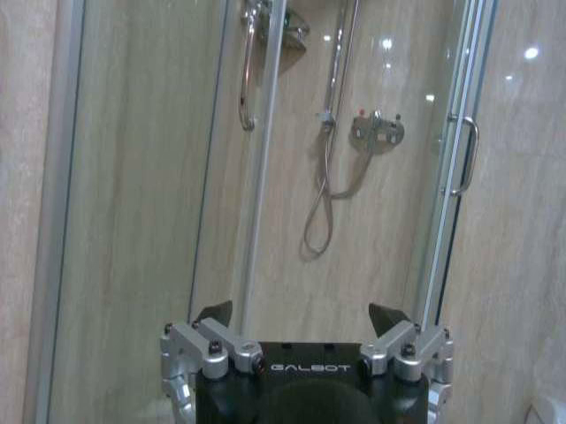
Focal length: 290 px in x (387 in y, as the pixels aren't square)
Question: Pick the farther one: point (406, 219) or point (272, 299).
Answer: point (272, 299)

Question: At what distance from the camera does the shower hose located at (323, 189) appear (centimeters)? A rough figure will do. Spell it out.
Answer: one hundred thirty-three centimetres

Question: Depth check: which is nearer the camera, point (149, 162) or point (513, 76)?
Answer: point (149, 162)

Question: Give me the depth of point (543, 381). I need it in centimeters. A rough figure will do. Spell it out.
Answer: one hundred five centimetres

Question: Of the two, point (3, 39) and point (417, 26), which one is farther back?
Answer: point (417, 26)

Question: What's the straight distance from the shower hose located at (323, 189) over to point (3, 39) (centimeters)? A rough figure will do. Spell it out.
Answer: one hundred seven centimetres

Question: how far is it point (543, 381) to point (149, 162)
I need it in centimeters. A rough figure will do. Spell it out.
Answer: one hundred forty centimetres

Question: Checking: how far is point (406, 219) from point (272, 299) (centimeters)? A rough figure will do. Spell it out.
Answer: sixty-seven centimetres

